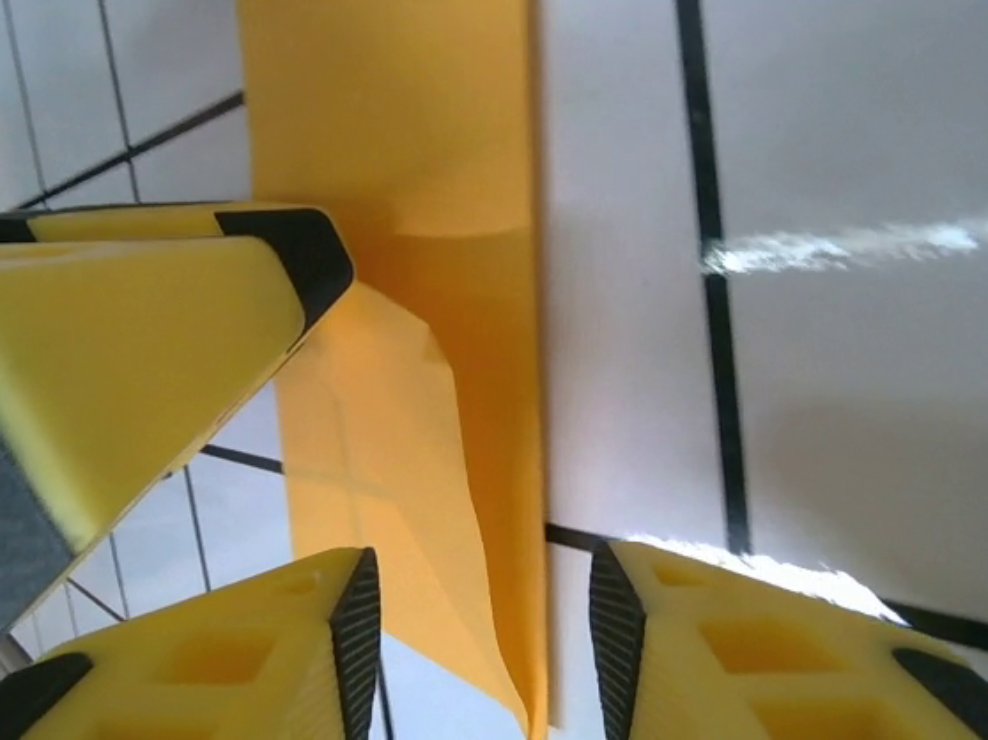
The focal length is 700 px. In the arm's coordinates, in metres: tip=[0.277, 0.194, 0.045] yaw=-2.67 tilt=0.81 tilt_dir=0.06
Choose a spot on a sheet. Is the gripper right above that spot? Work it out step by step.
Sheet: pixel (436, 475)
Spot straight below the gripper: (629, 499)
Gap right in the picture: about -0.047 m
Gap up in the picture: about -0.008 m (measured in the arm's xy plane; from this camera angle, the point appears above the landing spot)
Picture right, in the arm's axes = (cos(yaw), sin(yaw)) = (cos(-2.67), sin(-2.67)) = (-0.891, -0.454)
Picture up, in the arm's axes = (-sin(yaw), cos(yaw)) = (0.454, -0.891)
Move = gap right * picture right + gap up * picture up = -0.047 * (-0.891, -0.454) + (-0.008) * (0.454, -0.891) = (0.038, 0.028) m
New position = tip + move = (0.277, 0.194) + (0.038, 0.028) = (0.315, 0.222) m
Length of the move = sqrt(0.038^2 + 0.028^2) = 0.047 m
Lined up (within 0.02 m)? 0.047 >= 0.02, so no
